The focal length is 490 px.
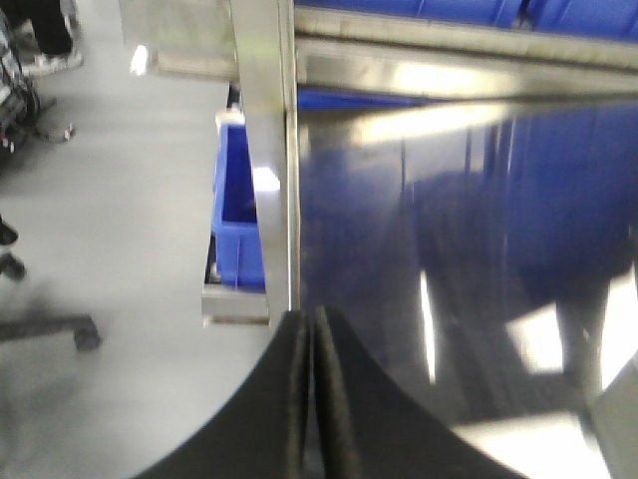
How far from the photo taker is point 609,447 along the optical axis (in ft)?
0.919

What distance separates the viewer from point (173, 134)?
185.4 cm

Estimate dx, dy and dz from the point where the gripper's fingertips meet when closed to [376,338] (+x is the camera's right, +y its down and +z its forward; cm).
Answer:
(4.6, 5.2, 21.8)

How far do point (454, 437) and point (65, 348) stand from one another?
1339 millimetres

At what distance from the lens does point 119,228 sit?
150.7cm

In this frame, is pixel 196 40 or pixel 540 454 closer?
pixel 540 454

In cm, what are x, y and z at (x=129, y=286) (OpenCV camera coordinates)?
(-49.3, 18.4, 135.0)

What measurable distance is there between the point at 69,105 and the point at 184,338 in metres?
1.260

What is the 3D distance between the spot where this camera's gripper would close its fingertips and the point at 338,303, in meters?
0.242

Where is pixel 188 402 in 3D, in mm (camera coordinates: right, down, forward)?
(-275, 417, 1129)

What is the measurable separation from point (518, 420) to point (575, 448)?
3.2 cm

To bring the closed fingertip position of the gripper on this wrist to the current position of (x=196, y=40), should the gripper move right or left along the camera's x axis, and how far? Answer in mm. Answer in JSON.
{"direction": "left", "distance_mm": 129}

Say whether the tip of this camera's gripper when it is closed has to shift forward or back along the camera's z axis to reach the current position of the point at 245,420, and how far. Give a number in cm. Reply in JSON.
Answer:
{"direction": "back", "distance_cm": 4.8}

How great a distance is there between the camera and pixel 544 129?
1.761 ft

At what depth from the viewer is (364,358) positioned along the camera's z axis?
92 mm

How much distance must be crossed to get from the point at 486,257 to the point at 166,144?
1.593m

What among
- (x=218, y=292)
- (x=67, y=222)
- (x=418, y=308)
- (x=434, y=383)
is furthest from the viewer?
(x=67, y=222)

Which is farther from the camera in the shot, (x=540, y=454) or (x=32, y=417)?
(x=32, y=417)

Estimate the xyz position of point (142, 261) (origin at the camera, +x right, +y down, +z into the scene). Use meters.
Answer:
(-0.479, 0.121, 1.413)

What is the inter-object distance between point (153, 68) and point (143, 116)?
1431 mm

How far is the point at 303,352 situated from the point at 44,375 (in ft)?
4.241

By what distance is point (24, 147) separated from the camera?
1.799 metres

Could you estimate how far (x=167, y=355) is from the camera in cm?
121.0

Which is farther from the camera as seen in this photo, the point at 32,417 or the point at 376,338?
the point at 32,417

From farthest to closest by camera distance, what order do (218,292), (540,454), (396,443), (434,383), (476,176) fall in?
(218,292) > (476,176) > (434,383) > (540,454) > (396,443)

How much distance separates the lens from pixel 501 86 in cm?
58.5

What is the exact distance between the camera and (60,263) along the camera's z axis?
1408 mm
